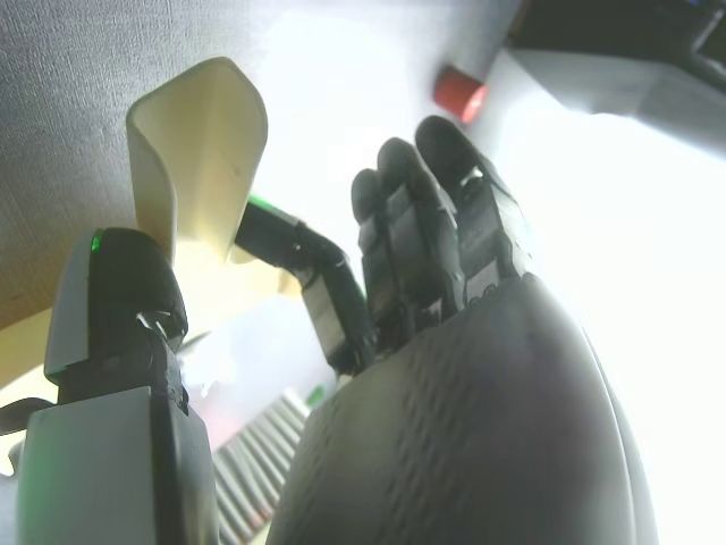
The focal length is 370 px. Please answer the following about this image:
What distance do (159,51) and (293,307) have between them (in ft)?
0.75

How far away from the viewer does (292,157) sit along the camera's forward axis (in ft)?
0.64

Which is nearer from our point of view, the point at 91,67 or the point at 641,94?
the point at 91,67

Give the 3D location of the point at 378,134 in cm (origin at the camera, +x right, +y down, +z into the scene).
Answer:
(-0.4, -9.7, 24.2)

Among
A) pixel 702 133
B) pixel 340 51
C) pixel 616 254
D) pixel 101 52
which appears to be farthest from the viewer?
pixel 616 254

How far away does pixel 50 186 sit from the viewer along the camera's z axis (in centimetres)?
11.6

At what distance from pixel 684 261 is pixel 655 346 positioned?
4.07 inches

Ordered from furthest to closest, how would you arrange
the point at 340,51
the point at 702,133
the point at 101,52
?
the point at 702,133, the point at 340,51, the point at 101,52

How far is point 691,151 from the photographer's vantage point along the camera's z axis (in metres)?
0.26

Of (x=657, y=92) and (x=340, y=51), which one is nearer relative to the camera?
(x=340, y=51)

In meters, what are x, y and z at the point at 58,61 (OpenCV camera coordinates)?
(-0.089, -0.060, 0.098)

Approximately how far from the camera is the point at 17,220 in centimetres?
11.4

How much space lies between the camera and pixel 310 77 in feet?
0.56

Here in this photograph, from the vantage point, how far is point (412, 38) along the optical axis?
0.21 metres

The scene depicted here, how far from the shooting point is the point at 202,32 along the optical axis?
0.12 meters

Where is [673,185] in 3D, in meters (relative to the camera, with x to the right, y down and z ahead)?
(0.220, -0.074, 0.278)

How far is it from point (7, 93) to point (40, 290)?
71 millimetres

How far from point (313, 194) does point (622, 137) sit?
23.6cm

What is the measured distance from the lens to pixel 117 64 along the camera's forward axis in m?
0.11

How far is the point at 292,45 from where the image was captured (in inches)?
6.01

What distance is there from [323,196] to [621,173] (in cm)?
23.7

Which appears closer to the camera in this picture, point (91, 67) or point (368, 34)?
point (91, 67)

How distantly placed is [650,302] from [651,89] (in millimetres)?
187
